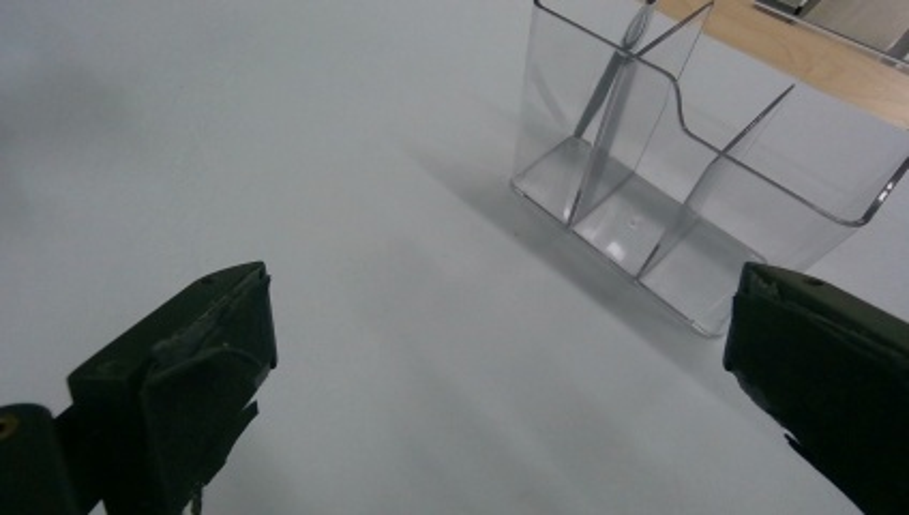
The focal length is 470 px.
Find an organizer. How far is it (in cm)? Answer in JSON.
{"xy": [708, 168], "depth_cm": 15.3}
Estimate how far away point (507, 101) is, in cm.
29.1
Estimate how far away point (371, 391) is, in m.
0.195
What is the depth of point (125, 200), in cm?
25.0
